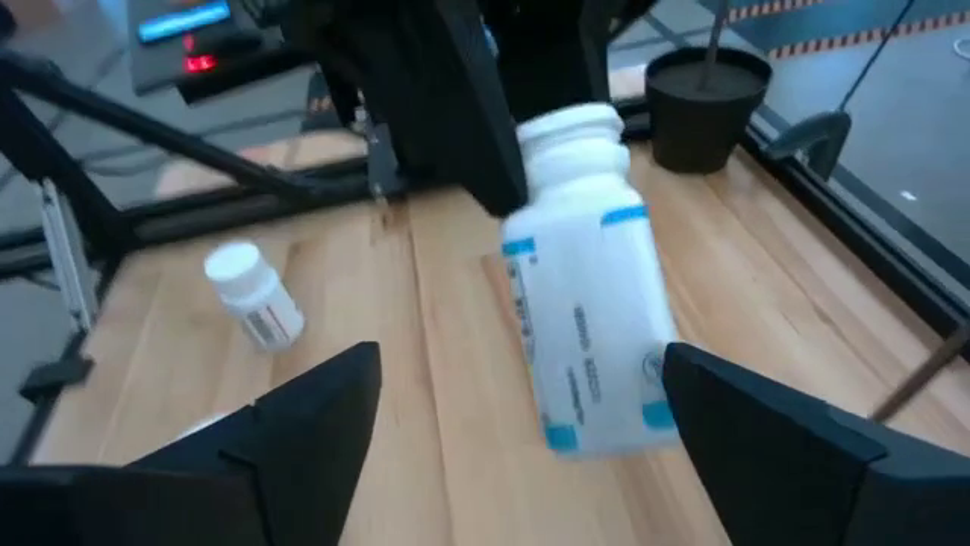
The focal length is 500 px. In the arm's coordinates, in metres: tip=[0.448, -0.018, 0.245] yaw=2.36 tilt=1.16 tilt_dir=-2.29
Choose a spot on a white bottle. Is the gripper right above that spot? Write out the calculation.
White bottle: pixel (578, 237)
Spot straight below the gripper: (533, 403)
Offset right in the image ≈ 0.014 m
Offset up in the image ≈ 0.024 m
Image right, in the arm's axes = (cos(yaw), sin(yaw)) = (cos(2.36), sin(2.36)) = (-0.710, 0.704)
Image up, in the arm's axes = (-sin(yaw), cos(yaw)) = (-0.704, -0.710)
Move = offset right × image right + offset up × image up = 0.014 × (-0.710, 0.704) + 0.024 × (-0.704, -0.710) = (-0.027, -0.007) m
Target = tip + move = (0.448, -0.018) + (-0.027, -0.007) = (0.421, -0.025) m
Length of the move = √((-0.027)² + (-0.007)²) = 0.028 m
Lined up (within 0.02 m)? 0.028 ≥ 0.02, so no
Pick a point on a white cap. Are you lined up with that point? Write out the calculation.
White cap: pixel (237, 267)
Spot straight below the gripper: (533, 403)
Offset right in the image ≈ -0.223 m
Offset up in the image ≈ 0.212 m
Image right, in the arm's axes = (cos(yaw), sin(yaw)) = (cos(2.36), sin(2.36)) = (-0.710, 0.704)
Image up, in the arm's axes = (-sin(yaw), cos(yaw)) = (-0.704, -0.710)
Move = offset right × image right + offset up × image up = -0.223 × (-0.710, 0.704) + 0.212 × (-0.704, -0.710) = (0.009, -0.308) m
Target = tip + move = (0.448, -0.018) + (0.009, -0.308) = (0.457, -0.326) m
Length of the move = √(0.009² + (-0.308)²) = 0.308 m
Lined up (within 0.02 m)? 0.308 ≥ 0.02, so no
